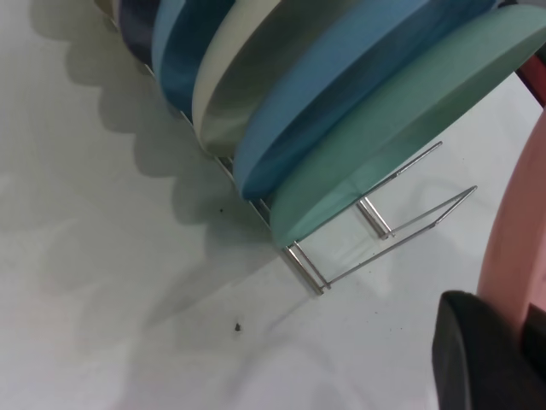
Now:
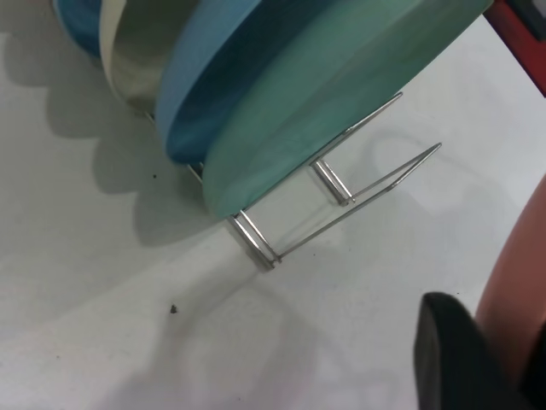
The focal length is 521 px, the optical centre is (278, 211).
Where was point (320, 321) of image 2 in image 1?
[365, 344]
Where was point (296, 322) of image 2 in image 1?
[343, 344]
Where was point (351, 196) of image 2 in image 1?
[390, 231]
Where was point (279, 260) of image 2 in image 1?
[328, 287]
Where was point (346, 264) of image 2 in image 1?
[388, 293]
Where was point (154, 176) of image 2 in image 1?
[221, 209]
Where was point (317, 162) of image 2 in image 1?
[361, 201]
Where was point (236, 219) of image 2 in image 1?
[290, 249]
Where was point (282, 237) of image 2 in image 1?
[330, 266]
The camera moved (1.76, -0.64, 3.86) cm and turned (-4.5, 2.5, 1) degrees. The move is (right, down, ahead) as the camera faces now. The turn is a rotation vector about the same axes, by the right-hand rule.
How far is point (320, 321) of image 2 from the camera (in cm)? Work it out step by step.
Same point in image 1: (365, 344)
Lens distortion: small
Without the rotation = (365, 344) rotated by (4.5, -2.5, -1) degrees = (342, 299)
Parallax in x = 342 - 320 = 22 px
Pixels from centre = 342 - 278 = 64 px
Depth = (focal length × move right - pixels from centre × move ahead) / parallax = (521 × 1.76 - 64 × 3.86) / 22 = (916.96 - 247.04) / 22 = 669.92 / 22 = 30.5 cm
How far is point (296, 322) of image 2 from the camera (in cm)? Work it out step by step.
Same point in image 1: (343, 344)
Lens distortion: small
Without the rotation = (343, 344) rotated by (4.5, -2.5, -1) degrees = (321, 300)
Parallax in x = 321 - 296 = 25 px
Pixels from centre = 321 - 278 = 43 px
Depth = (focal length × move right - pixels from centre × move ahead) / parallax = (521 × 1.76 - 43 × 3.86) / 25 = (916.96 - 165.98) / 25 = 750.98 / 25 = 30.0 cm
